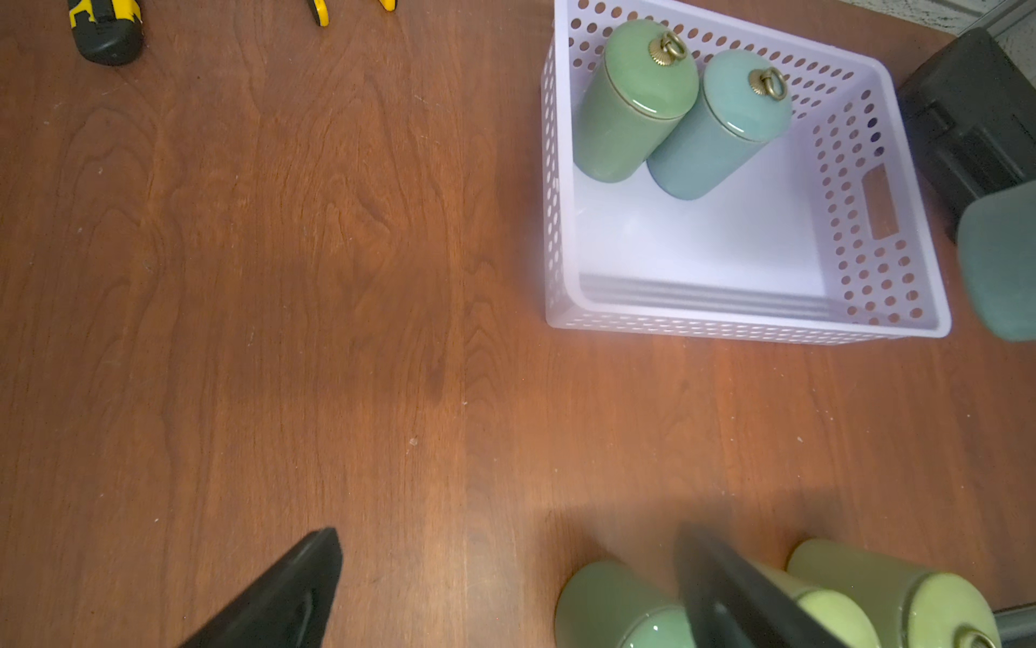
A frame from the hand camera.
How wide should I open the fingers to get around the green canister located at (642, 93)? Round it. Reply in plain English. -> The width across the green canister located at (642, 93) works out to 3 inches.
Depth estimate for the yellow-and-black utility knife located at (106, 21), please. Round it. Reply in plain English. -> Seen from the camera, the yellow-and-black utility knife located at (106, 21) lies at a depth of 10 inches.
